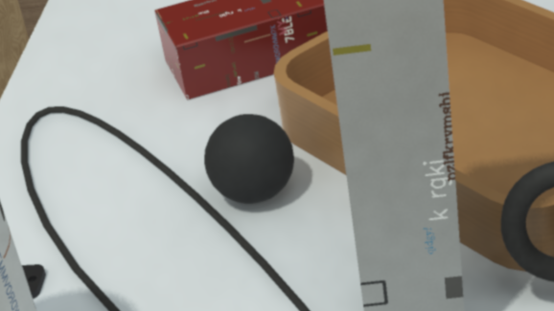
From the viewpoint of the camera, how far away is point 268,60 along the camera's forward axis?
704 mm

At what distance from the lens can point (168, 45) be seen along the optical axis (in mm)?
707

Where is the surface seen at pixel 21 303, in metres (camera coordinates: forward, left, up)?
(0.477, 0.095, -0.055)

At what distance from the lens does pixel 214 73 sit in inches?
27.44

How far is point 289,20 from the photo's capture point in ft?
2.280

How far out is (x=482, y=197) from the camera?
543mm

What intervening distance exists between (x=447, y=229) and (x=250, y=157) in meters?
0.134

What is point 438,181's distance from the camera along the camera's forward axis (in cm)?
46.9

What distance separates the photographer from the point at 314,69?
66.9cm

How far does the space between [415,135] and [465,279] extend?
117mm

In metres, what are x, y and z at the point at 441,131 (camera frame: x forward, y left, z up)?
(0.456, -0.058, 0.009)

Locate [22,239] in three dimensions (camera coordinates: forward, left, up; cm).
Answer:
(61.9, 12.2, -4.1)

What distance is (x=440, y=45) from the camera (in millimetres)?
436

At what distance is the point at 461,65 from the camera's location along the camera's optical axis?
687 mm
